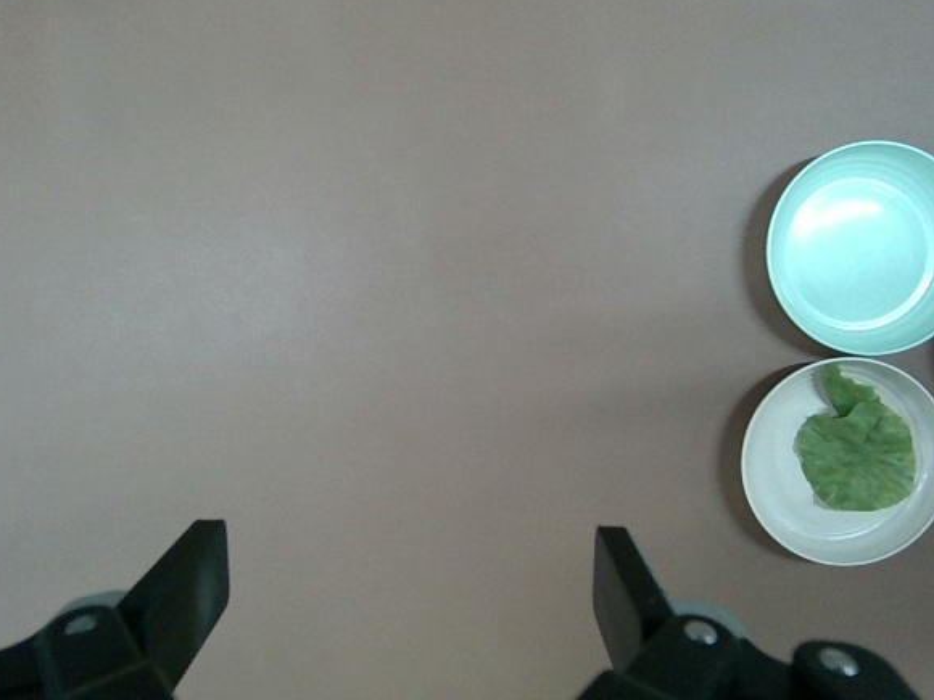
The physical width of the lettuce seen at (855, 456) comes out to 4 in.
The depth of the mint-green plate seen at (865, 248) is 23 in.
